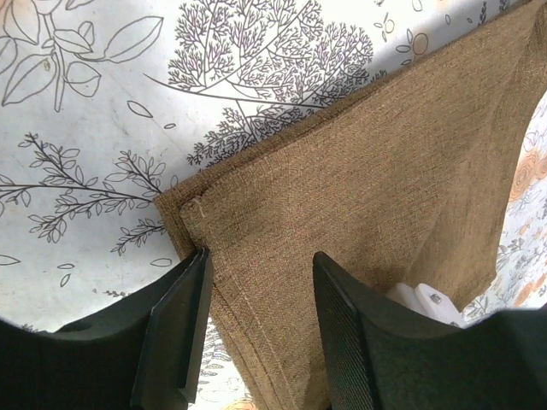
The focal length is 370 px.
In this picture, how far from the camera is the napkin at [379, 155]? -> 184 millimeters
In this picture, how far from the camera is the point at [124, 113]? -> 113 millimeters
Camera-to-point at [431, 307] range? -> 180 millimeters
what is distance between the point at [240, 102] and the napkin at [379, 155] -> 82 millimeters
